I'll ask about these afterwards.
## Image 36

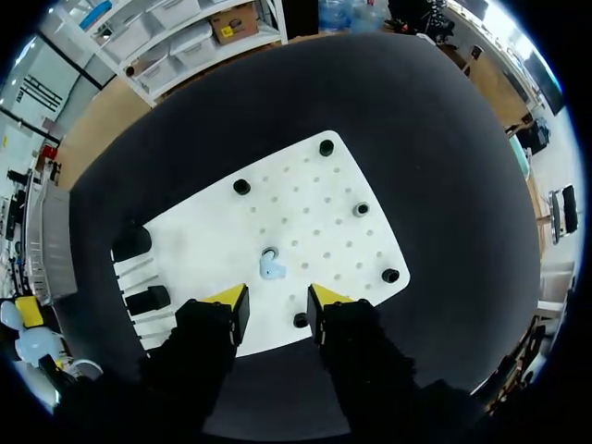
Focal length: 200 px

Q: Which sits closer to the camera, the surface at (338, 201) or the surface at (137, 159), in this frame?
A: the surface at (338, 201)
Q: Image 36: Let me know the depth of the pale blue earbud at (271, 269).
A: approximately 124 millimetres
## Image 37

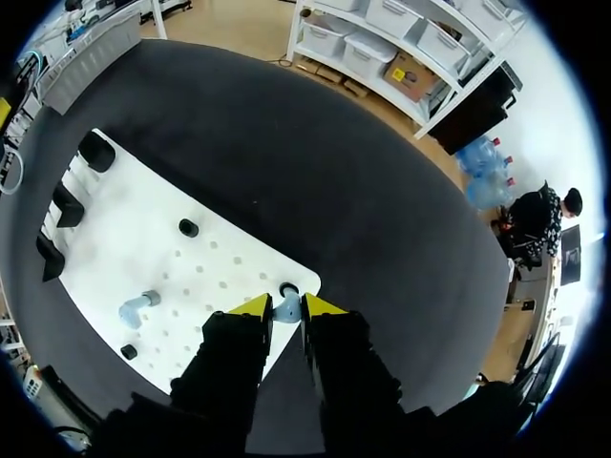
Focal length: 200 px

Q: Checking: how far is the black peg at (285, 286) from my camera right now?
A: approximately 133 millimetres
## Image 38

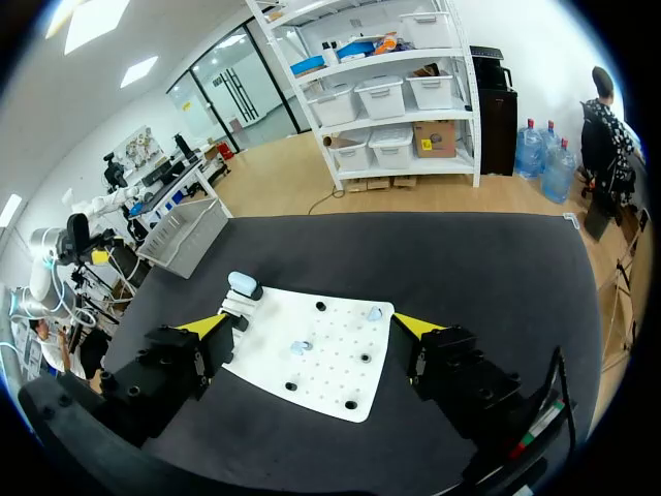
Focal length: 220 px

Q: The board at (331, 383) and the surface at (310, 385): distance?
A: approximately 27 millimetres
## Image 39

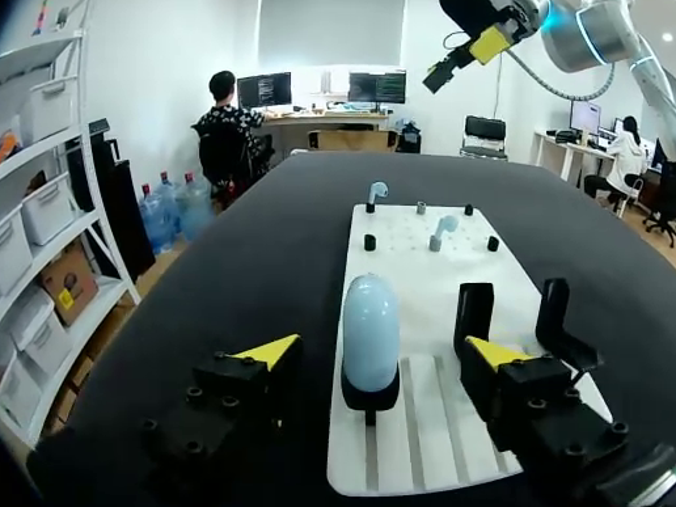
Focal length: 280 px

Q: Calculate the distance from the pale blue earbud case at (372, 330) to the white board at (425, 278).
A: approximately 118 millimetres
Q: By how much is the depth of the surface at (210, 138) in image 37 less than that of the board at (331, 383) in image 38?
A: 65 millimetres
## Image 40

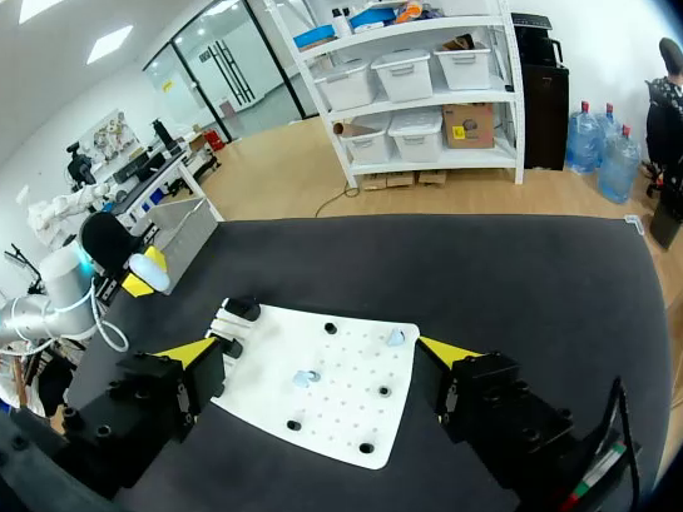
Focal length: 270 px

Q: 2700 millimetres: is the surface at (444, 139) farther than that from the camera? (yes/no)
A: no
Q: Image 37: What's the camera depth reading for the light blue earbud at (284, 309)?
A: approximately 100 millimetres
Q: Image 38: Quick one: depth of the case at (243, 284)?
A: approximately 323 millimetres
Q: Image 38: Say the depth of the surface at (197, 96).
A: approximately 3259 millimetres
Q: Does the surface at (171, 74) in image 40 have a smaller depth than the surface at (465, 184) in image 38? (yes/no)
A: no
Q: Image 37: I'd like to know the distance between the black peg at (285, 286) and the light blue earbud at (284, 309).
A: approximately 34 millimetres
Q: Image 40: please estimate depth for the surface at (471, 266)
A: approximately 301 millimetres
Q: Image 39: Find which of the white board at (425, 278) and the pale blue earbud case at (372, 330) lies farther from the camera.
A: the white board
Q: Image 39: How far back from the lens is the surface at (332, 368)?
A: approximately 156 millimetres
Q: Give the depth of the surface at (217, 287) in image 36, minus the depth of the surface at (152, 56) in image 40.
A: -2479 millimetres
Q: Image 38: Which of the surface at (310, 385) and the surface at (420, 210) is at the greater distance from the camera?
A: the surface at (420, 210)
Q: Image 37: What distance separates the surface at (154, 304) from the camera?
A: approximately 109 millimetres
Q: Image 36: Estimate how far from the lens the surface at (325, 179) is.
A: approximately 161 millimetres
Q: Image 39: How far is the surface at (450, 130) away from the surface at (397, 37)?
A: approximately 1125 millimetres
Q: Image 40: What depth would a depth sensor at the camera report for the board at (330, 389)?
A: approximately 254 millimetres
